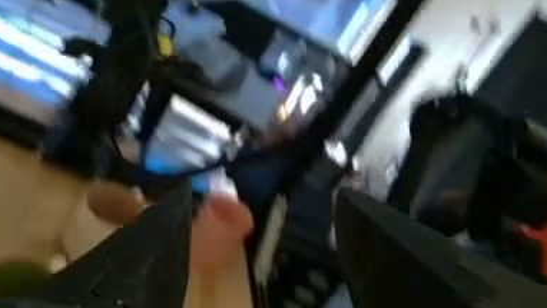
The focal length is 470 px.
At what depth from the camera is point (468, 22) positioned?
9.967ft

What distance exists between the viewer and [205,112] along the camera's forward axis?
1.239 meters

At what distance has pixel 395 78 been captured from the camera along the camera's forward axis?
3098 mm

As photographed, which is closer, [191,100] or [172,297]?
[172,297]

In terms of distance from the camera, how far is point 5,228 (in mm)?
599

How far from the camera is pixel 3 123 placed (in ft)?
2.438

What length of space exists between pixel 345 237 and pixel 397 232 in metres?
0.018

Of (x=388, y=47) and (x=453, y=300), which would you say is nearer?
(x=453, y=300)

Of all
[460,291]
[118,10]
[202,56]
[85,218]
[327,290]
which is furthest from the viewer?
[202,56]

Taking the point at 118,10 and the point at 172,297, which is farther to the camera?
the point at 118,10

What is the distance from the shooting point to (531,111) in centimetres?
282.3

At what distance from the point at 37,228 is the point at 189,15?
1.048 meters

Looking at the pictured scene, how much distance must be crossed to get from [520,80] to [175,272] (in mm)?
3173

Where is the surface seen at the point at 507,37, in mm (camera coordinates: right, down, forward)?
(1482, -746, 3095)

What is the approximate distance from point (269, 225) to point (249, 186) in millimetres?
82

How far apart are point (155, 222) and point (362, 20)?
141.84 inches

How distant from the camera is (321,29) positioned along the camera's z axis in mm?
3476

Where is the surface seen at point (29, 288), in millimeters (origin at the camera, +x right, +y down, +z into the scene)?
(-257, 142, 469)

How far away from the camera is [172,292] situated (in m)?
0.082

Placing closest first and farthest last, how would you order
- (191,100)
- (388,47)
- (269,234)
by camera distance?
1. (388,47)
2. (269,234)
3. (191,100)

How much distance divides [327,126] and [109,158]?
1.286 ft

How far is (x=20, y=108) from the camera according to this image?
0.808 metres

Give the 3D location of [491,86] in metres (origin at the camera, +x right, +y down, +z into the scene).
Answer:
(1.318, -0.416, 2.968)
